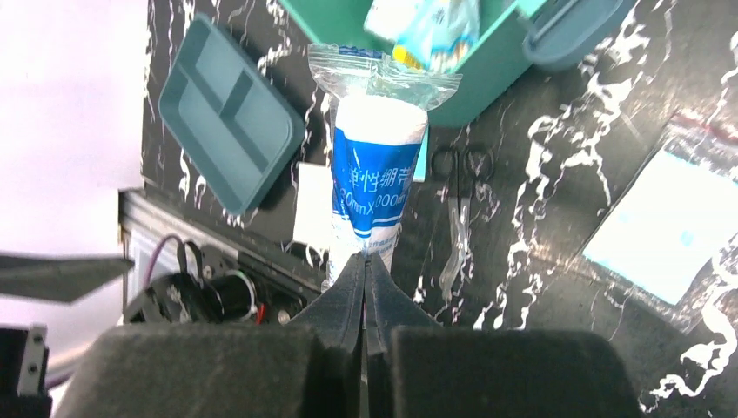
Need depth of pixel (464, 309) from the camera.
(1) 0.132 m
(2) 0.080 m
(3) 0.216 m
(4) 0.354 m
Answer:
(4) 0.354 m
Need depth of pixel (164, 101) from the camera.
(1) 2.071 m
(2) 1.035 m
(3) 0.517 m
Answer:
(3) 0.517 m
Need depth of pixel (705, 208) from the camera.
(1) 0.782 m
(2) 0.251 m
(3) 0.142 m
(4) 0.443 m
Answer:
(2) 0.251 m
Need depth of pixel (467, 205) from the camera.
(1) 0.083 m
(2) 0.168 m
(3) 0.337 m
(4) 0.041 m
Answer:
(3) 0.337 m
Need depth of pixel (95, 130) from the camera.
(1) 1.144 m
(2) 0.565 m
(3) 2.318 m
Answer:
(2) 0.565 m
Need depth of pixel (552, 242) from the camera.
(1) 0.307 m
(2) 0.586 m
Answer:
(1) 0.307 m
